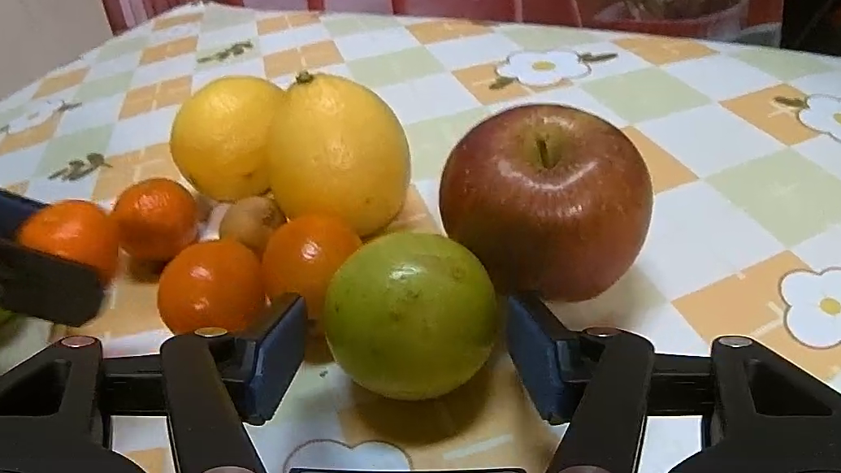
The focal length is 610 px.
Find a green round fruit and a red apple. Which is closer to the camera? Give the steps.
Green round fruit: pixel (412, 314), depth ≈ 12.9 cm
Red apple: pixel (546, 200), depth ≈ 16.1 cm
Depths: 12.9 < 16.1
Answer: green round fruit
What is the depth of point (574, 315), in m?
0.18
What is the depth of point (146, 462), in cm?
15.6
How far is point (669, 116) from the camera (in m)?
0.28
